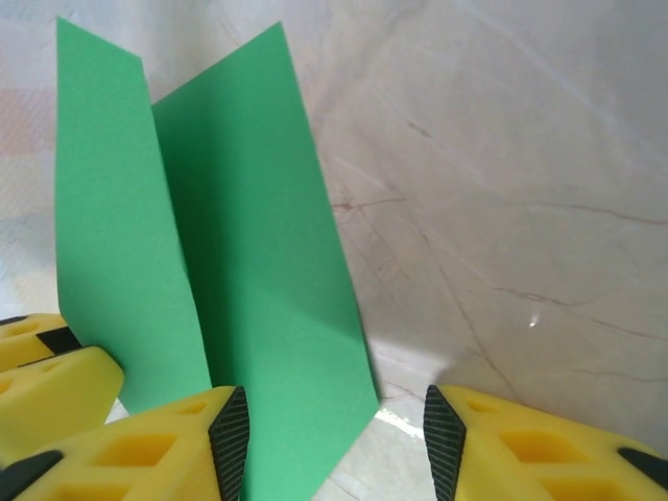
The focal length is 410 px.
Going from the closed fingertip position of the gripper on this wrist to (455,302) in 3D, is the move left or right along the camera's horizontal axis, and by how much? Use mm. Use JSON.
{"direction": "right", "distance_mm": 24}

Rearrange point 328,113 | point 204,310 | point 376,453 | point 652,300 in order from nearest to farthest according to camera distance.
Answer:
point 652,300 → point 328,113 → point 376,453 → point 204,310

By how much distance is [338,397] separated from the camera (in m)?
0.11

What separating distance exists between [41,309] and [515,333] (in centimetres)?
31.0

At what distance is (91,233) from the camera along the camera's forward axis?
110mm

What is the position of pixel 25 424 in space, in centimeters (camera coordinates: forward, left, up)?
(10.5, 7.9, -4.5)

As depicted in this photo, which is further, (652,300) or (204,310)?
(204,310)

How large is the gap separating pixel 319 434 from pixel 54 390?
0.08m

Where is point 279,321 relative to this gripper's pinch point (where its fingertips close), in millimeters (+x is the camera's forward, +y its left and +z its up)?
(22, 15, 16)

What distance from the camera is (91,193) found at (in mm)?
103

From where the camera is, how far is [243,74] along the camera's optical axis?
0.315 feet

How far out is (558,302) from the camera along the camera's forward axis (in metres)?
0.07

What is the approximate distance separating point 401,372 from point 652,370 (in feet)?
0.16

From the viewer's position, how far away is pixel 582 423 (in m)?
0.07

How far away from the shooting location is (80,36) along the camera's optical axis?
83 mm

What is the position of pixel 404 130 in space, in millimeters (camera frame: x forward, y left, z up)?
(77, -14, 23)

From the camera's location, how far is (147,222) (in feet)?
0.34

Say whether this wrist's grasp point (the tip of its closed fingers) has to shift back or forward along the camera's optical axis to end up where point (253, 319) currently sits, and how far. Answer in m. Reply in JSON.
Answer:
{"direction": "forward", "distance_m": 0.028}

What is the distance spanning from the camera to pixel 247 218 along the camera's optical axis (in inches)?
4.30

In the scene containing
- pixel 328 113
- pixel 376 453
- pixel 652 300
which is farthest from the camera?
pixel 376 453

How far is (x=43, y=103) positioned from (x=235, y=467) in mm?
169

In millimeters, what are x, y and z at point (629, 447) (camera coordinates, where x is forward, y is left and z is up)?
(62, -46, -30)

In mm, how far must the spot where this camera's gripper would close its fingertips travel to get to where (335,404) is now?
22

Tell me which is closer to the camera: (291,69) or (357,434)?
(291,69)

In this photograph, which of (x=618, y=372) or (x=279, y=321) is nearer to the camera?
(x=618, y=372)

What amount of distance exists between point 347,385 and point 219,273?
0.05 meters

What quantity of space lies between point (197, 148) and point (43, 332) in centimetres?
9.0
